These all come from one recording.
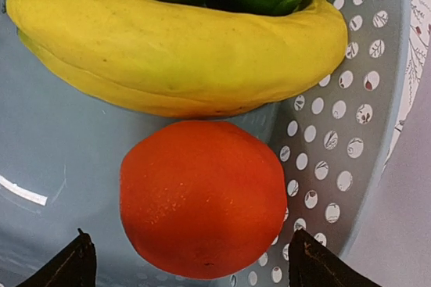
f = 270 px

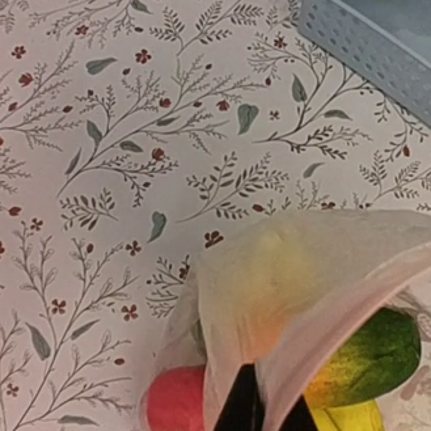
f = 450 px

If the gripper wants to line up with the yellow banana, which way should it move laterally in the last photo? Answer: right
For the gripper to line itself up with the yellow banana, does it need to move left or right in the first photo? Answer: left
